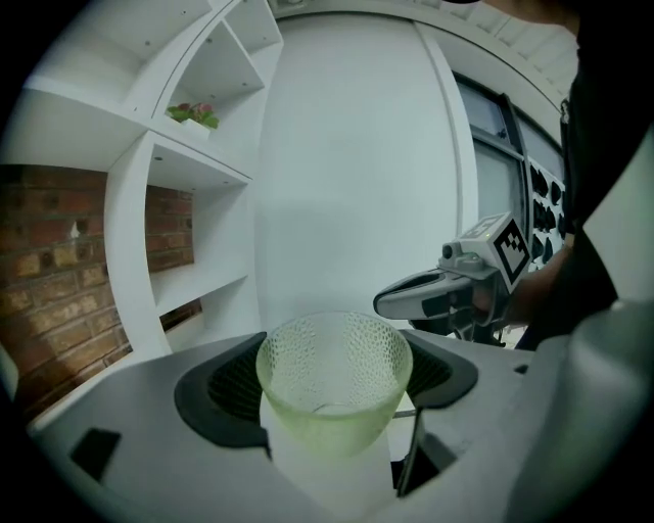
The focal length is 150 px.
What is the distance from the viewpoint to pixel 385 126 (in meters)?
0.47

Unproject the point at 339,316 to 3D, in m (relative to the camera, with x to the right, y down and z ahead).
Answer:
(0.008, 0.041, 0.107)

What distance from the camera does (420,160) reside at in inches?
18.90

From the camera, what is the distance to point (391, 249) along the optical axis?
0.54 metres

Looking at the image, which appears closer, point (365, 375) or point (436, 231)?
point (365, 375)

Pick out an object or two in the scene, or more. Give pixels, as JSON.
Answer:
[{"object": "pale green dimpled glass cup", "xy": [334, 383]}]

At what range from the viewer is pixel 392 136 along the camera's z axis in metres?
0.47

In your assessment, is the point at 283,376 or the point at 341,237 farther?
the point at 341,237

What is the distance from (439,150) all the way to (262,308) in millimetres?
990

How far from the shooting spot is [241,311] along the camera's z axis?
418 mm

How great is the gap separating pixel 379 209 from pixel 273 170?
42.2 cm

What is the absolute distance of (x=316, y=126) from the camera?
48.0 centimetres

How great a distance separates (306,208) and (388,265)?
1.197ft

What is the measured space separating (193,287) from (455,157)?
0.94 metres

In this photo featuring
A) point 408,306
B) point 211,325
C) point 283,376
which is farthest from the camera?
point 211,325

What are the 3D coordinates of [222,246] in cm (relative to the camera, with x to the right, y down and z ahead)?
(-30.5, -3.8, 39.0)

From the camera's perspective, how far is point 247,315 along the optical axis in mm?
418

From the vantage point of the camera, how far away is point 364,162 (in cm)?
49.7
